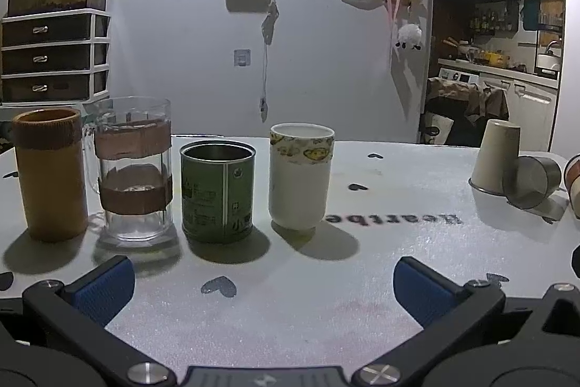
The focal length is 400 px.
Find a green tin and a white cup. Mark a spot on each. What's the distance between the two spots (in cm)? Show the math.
Green tin: pixel (218, 192), depth ~ 35.0 cm
White cup: pixel (300, 174), depth ~ 36.7 cm
Offset in the image plane ~ 7.7 cm
Depth offset = 36.7 - 35.0 = 1.7 cm
Distance = sqrt(offset in the image plane**2 + depth offset**2) = sqrt(7.7**2 + 1.7**2) = 7.9 cm
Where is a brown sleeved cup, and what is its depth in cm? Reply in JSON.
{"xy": [50, 174], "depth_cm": 32.2}
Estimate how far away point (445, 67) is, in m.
3.015
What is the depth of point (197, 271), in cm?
31.8
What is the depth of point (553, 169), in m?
0.456
